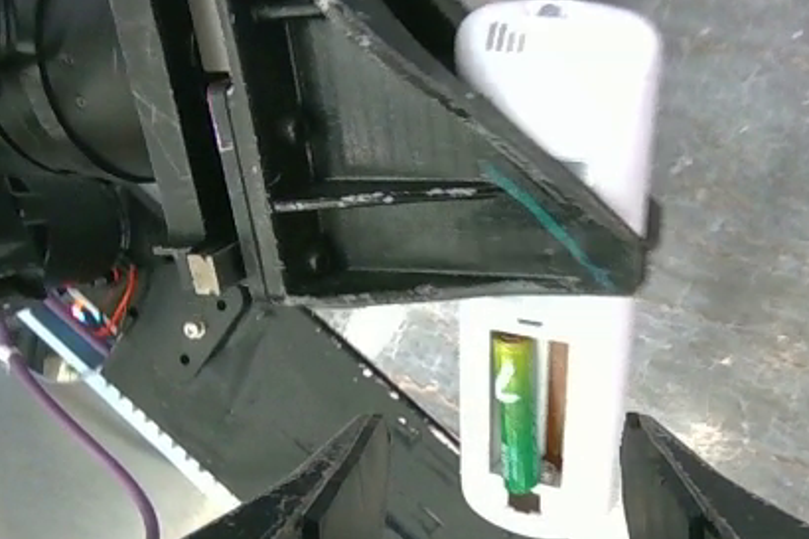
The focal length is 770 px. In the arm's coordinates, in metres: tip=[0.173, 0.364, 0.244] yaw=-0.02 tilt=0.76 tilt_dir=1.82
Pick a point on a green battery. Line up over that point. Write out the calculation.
Green battery: at (514, 354)
Spot straight below the gripper: (548, 379)
Error right in the image ≈ -0.008 m
Error up in the image ≈ 0.007 m
Image right, in the arm's axes = (cos(yaw), sin(yaw)) = (cos(-0.02), sin(-0.02)) = (1.000, -0.020)
Image up, in the arm's axes = (-sin(yaw), cos(yaw)) = (0.020, 1.000)
Move = error right · image right + error up · image up = -0.008 · (1.000, -0.020) + 0.007 · (0.020, 1.000) = (-0.008, 0.007) m
New position = tip + move = (0.173, 0.364) + (-0.008, 0.007) = (0.165, 0.371) m
Length of the move = √((-0.008)² + 0.007²) = 0.011 m
Lined up before the move (within 0.02 m)? 0.011 < 0.02, so yes
